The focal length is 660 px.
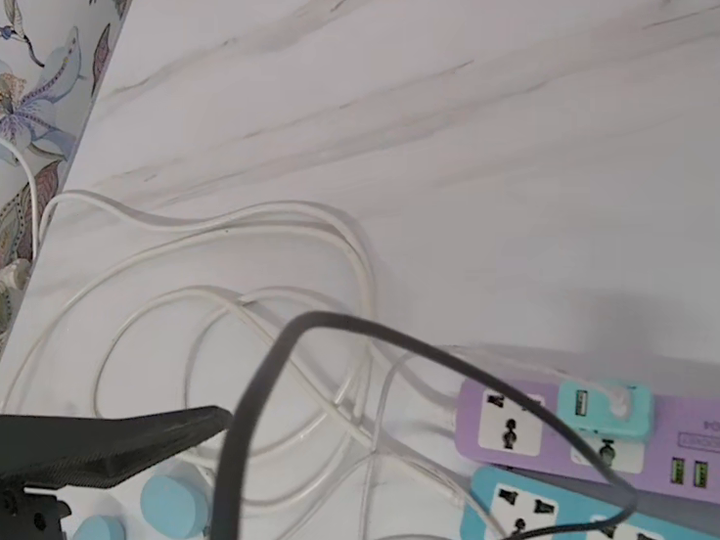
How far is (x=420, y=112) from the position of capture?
1.767 ft

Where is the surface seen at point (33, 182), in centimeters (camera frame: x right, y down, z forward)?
(-38.4, -10.0, 71.8)

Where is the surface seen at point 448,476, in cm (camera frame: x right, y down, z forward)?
(5.4, 12.8, 45.4)

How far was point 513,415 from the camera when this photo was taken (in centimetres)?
42.4

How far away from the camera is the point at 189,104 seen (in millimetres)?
635

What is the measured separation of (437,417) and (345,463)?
0.238ft

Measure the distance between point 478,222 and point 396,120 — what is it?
0.105m

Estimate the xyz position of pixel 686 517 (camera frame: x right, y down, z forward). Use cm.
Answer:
(17.2, 12.9, 41.0)

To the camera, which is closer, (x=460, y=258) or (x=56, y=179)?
(x=460, y=258)

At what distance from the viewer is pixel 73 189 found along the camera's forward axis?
67.2 cm

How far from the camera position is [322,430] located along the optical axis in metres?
0.493

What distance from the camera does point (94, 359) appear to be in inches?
23.41

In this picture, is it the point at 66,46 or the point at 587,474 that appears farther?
the point at 66,46

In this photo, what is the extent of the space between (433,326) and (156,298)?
253 mm

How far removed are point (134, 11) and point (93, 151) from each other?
0.498ft

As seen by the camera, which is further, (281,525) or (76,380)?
(76,380)

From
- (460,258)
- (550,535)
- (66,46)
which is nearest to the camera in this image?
(550,535)

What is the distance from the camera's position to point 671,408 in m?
0.398

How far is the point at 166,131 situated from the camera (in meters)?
0.639

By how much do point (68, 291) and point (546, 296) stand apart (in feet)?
1.467

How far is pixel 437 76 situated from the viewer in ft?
1.774

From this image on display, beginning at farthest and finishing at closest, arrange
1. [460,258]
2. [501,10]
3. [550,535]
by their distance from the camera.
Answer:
[501,10], [460,258], [550,535]

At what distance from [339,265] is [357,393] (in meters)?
0.097
